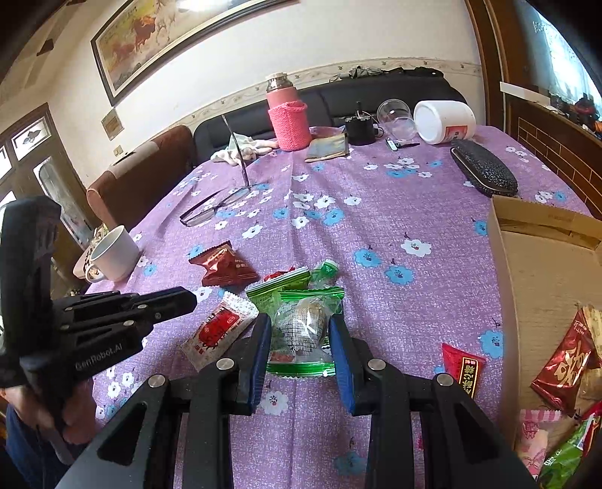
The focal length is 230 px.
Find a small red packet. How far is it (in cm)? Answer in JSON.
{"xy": [462, 365], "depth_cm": 9.9}
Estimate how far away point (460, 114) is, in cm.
27.6
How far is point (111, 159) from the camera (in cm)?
181.1
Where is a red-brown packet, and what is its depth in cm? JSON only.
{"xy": [226, 269], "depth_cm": 21.0}
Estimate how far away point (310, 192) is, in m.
0.303
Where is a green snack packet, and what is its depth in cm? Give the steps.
Pixel: (264, 294)
Edge pixels: (257, 307), (295, 269)
Span in pixels = sqrt((295 - 257)^2 + (307 - 269)^2) = 54 px
Physical span ≈ 4.1 cm
Distance from the camera = focal length * physical span / span in pixels = 230 * 4.1 / 54 = 17.5 cm
